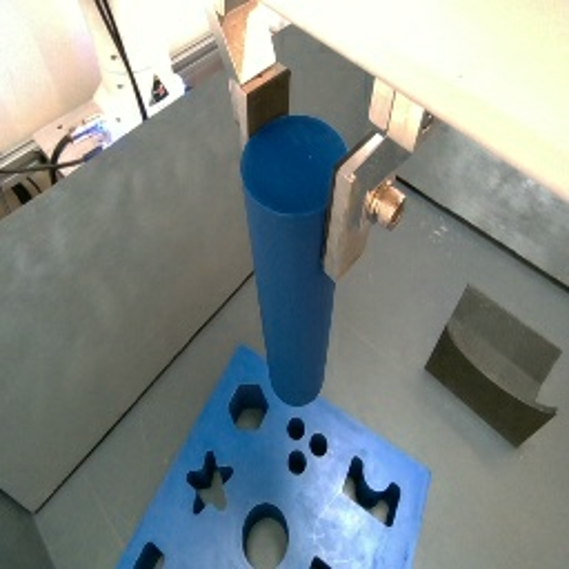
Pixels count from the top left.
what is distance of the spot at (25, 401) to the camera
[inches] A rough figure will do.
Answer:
14 inches
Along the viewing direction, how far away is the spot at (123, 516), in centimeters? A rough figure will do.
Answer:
37 centimeters
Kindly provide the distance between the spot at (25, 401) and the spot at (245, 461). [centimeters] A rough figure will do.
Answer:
24 centimeters
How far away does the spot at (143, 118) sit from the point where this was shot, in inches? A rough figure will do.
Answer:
21 inches
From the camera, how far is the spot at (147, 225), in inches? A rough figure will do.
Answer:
17 inches
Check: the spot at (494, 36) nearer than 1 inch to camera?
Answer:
No
